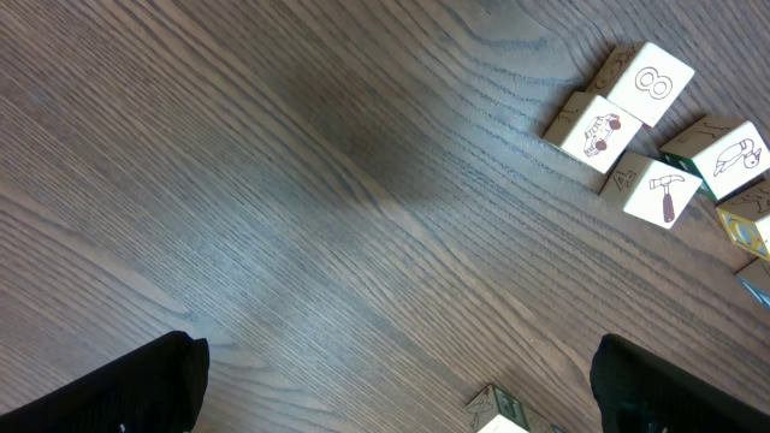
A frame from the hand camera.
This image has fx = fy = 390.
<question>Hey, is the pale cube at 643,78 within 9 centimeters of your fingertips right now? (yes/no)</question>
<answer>no</answer>
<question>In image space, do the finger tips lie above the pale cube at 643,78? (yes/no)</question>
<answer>no</answer>
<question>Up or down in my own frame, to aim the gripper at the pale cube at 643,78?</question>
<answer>up</answer>
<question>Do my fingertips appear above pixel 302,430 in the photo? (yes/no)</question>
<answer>yes</answer>
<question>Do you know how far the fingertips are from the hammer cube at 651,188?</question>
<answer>~18.7 centimeters</answer>
